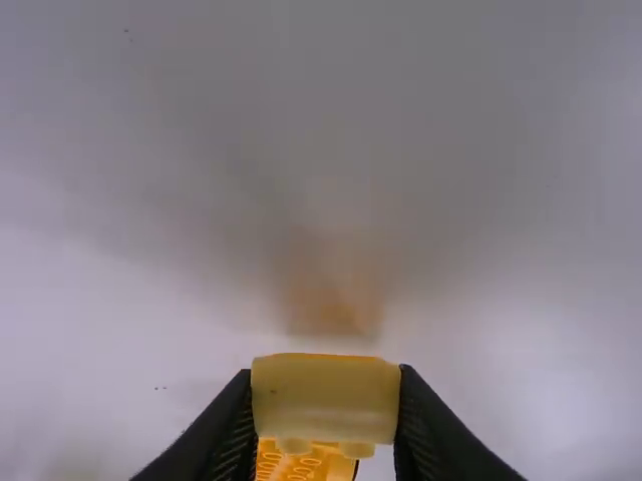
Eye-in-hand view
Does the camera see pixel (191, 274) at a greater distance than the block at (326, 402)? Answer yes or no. yes
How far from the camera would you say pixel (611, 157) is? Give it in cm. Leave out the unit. 7.5
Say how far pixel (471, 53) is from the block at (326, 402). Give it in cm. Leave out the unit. 7.0
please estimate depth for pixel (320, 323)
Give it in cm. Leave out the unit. 12.6
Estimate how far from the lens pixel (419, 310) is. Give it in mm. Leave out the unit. 116
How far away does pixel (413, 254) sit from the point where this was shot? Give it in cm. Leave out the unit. 9.9
